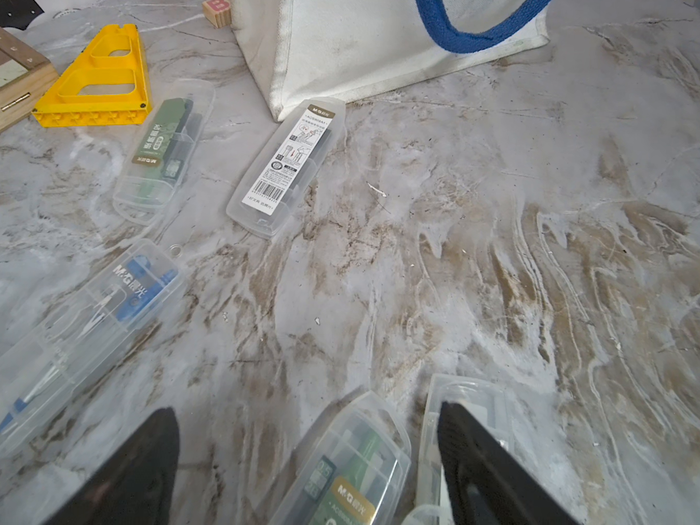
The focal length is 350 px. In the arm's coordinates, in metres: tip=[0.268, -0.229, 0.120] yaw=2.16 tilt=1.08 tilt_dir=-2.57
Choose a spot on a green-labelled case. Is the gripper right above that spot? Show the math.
Green-labelled case: at (350, 463)
Going straight down, the gripper lands at: (307, 454)
Gap right in the image ≈ 0.022 m
Gap up in the image ≈ -0.004 m
Image right, in the arm's axes = (cos(yaw), sin(yaw)) = (cos(2.16), sin(2.16)) = (-0.556, 0.831)
Image up, in the arm's axes = (-sin(yaw), cos(yaw)) = (-0.831, -0.556)
Move = gap right · image right + gap up · image up = 0.022 · (-0.556, 0.831) + (-0.004) · (-0.831, -0.556) = (-0.009, 0.021) m
New position = tip + move = (0.268, -0.229) + (-0.009, 0.021) = (0.259, -0.208) m
Distance to move = √((-0.009)² + 0.021²) = 0.023 m
Lined up (within 0.02 m)? 0.023 ≥ 0.02, so no
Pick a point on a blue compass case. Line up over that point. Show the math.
Blue compass case: at (72, 344)
Going straight down, the gripper lands at: (307, 454)
Gap right in the image ≈ -0.136 m
Gap up in the image ≈ 0.051 m
Image right, in the arm's axes = (cos(yaw), sin(yaw)) = (cos(2.16), sin(2.16)) = (-0.556, 0.831)
Image up, in the arm's axes = (-sin(yaw), cos(yaw)) = (-0.831, -0.556)
Move = gap right · image right + gap up · image up = -0.136 · (-0.556, 0.831) + 0.051 · (-0.831, -0.556) = (0.033, -0.141) m
New position = tip + move = (0.268, -0.229) + (0.033, -0.141) = (0.301, -0.370) m
Distance to move = √(0.033² + (-0.141)²) = 0.145 m
Lined up before moving (within 0.02 m)? 0.145 ≥ 0.02, so no
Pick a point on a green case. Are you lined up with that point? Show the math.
Green case: at (165, 150)
Going straight down, the gripper lands at: (307, 454)
Gap right in the image ≈ -0.110 m
Gap up in the image ≈ 0.187 m
Image right, in the arm's axes = (cos(yaw), sin(yaw)) = (cos(2.16), sin(2.16)) = (-0.556, 0.831)
Image up, in the arm's axes = (-sin(yaw), cos(yaw)) = (-0.831, -0.556)
Move = gap right · image right + gap up · image up = -0.110 · (-0.556, 0.831) + 0.187 · (-0.831, -0.556) = (-0.094, -0.195) m
New position = tip + move = (0.268, -0.229) + (-0.094, -0.195) = (0.174, -0.424) m
Distance to move = √((-0.094)² + (-0.195)²) = 0.216 m
Lined up (within 0.02 m)? 0.216 ≥ 0.02, so no
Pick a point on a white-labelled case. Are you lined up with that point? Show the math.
White-labelled case: at (285, 165)
Going straight down, the gripper lands at: (307, 454)
Gap right in the image ≈ -0.018 m
Gap up in the image ≈ 0.172 m
Image right, in the arm's axes = (cos(yaw), sin(yaw)) = (cos(2.16), sin(2.16)) = (-0.556, 0.831)
Image up, in the arm's axes = (-sin(yaw), cos(yaw)) = (-0.831, -0.556)
Move = gap right · image right + gap up · image up = -0.018 · (-0.556, 0.831) + 0.172 · (-0.831, -0.556) = (-0.133, -0.111) m
New position = tip + move = (0.268, -0.229) + (-0.133, -0.111) = (0.135, -0.340) m
Distance to move = √((-0.133)² + (-0.111)²) = 0.173 m
Lined up (within 0.02 m)? 0.173 ≥ 0.02, so no
